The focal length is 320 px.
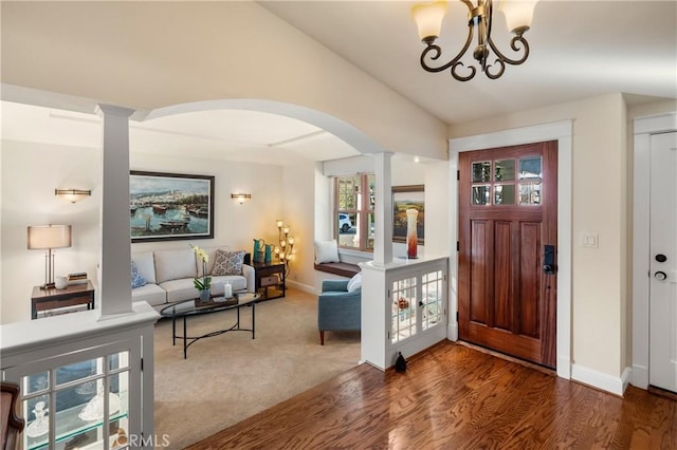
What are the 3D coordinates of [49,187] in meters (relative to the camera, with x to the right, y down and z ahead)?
(-3.65, -0.47, 4.04)

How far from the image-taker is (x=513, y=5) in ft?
4.22

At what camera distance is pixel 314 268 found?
575 centimetres

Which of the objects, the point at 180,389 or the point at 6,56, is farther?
the point at 180,389

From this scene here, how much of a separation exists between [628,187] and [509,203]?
0.89m

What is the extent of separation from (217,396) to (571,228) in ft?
10.8

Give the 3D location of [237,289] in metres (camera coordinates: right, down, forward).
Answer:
(-1.55, 1.00, 4.93)

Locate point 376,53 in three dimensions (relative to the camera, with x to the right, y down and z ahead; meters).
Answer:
(0.29, -1.31, 2.44)

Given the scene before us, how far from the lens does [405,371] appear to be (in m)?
2.93

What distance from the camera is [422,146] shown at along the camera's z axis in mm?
3266

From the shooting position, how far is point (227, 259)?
17.2ft

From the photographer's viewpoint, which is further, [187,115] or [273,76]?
[187,115]

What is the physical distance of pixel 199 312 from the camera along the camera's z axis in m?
3.62

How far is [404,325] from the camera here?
320 cm

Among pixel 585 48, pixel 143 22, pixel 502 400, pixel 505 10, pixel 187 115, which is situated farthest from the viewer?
pixel 187 115

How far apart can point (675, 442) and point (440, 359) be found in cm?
159

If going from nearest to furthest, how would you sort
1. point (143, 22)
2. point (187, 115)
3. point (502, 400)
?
1. point (143, 22)
2. point (502, 400)
3. point (187, 115)

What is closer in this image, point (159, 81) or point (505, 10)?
point (505, 10)

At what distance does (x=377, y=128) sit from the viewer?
280cm

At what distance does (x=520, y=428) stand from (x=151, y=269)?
4.72m

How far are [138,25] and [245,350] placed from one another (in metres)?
3.02

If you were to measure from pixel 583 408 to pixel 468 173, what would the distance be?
2221 millimetres

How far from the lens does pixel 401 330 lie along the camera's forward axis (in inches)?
125
